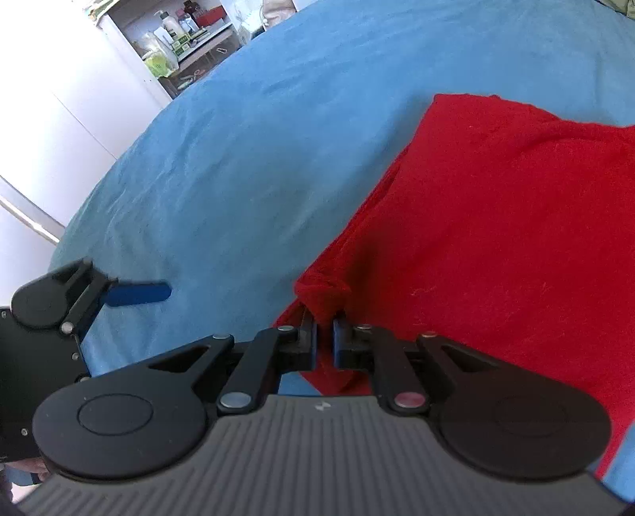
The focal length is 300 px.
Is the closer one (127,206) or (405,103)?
(405,103)

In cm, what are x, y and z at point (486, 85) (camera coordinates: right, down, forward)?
(17.2, -17.5, 23.6)

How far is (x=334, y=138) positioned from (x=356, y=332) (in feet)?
0.643

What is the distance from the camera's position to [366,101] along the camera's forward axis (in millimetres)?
265

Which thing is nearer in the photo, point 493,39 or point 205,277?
point 205,277

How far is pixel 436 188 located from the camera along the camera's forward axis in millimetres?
163

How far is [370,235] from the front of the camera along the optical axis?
16.5cm

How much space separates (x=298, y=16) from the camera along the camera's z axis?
46.4 cm

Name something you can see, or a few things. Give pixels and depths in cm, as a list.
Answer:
- red garment (516, 237): 14.0 cm

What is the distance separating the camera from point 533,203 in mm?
142

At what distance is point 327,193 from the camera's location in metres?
0.219

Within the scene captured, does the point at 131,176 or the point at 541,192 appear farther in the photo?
the point at 131,176

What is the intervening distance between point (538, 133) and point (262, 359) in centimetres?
21.4

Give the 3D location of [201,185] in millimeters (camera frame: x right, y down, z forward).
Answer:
(-120, -67, 273)

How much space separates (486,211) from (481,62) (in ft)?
0.821

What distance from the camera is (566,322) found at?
4.38 inches

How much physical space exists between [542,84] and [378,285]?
0.303m

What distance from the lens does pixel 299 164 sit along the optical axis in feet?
0.803
